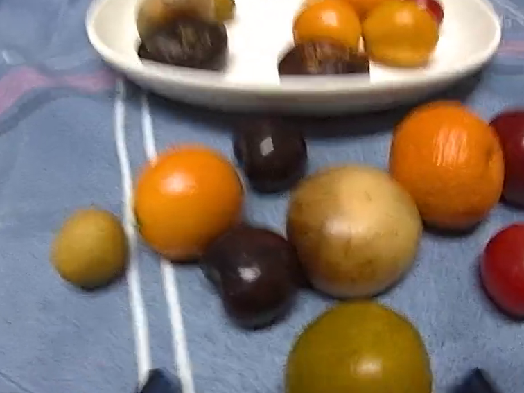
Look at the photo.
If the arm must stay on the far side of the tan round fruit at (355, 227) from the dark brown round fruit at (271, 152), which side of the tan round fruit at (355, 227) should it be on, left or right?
right
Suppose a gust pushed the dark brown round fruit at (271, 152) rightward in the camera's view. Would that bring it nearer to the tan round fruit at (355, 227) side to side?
yes
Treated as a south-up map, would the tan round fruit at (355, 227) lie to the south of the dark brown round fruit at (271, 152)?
no
